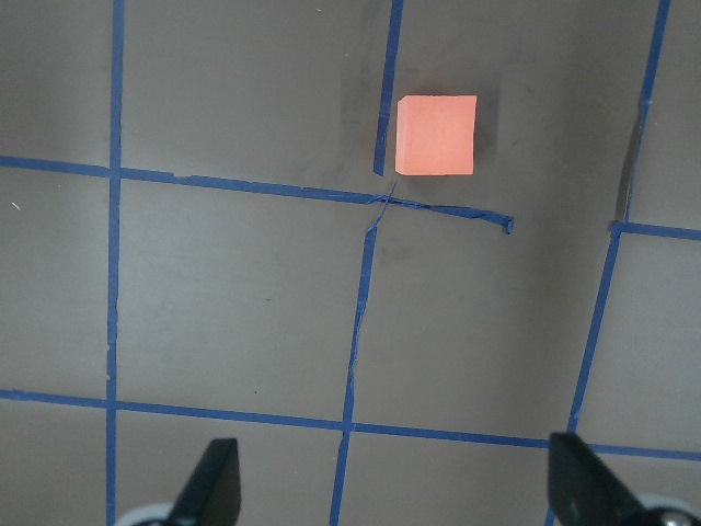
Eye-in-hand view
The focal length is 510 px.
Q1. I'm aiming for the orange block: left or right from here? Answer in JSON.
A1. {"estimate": "right"}

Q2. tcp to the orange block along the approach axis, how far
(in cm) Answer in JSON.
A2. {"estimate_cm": 27.1}

